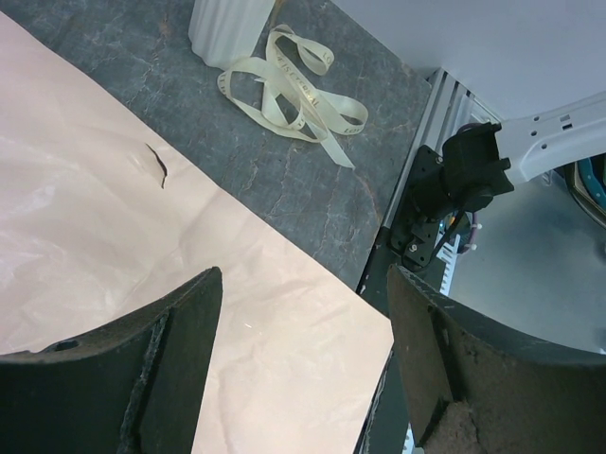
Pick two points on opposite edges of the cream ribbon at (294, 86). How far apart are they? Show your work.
Actual span ≈ 19.2 cm
Opposite edges: (243, 59), (364, 124)
Apparent span = sqrt((364 - 243)^2 + (124 - 59)^2) = 137 px
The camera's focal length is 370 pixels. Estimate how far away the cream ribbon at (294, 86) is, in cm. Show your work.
Distance from the camera = focal length * actual span / apparent span = 370 * 19.2 / 137 = 51.9 cm
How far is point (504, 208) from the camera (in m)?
0.637
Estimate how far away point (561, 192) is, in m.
0.740
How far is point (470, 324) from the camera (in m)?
0.089
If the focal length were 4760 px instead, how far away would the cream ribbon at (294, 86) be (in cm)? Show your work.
Distance from the camera = focal length * actual span / apparent span = 4760 * 19.2 / 137 = 667.1 cm
